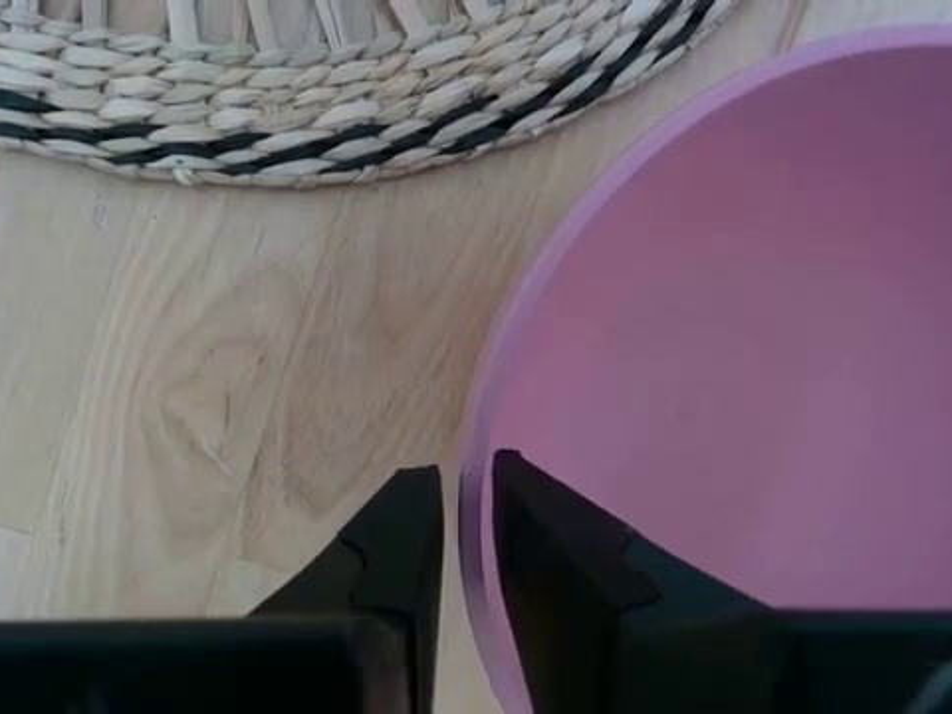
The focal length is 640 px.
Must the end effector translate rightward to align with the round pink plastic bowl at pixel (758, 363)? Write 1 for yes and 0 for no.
1
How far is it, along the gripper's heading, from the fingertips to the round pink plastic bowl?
about 5 cm
